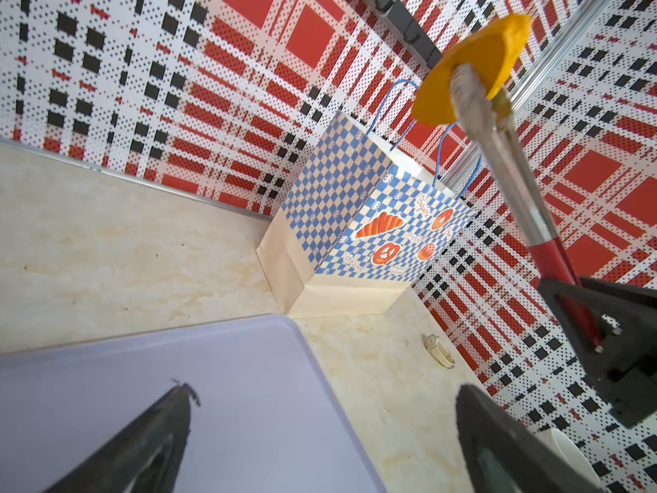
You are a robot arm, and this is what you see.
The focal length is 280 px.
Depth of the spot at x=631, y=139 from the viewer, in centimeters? ~58.5 centimeters
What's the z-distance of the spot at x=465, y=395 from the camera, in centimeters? ~9.2 centimeters
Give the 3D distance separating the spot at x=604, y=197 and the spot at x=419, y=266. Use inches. ~17.3 inches
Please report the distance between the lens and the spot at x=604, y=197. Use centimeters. ~60.1 centimeters
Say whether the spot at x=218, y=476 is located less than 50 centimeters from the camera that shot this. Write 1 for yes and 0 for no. 1
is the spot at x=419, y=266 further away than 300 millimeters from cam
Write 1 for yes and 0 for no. 1
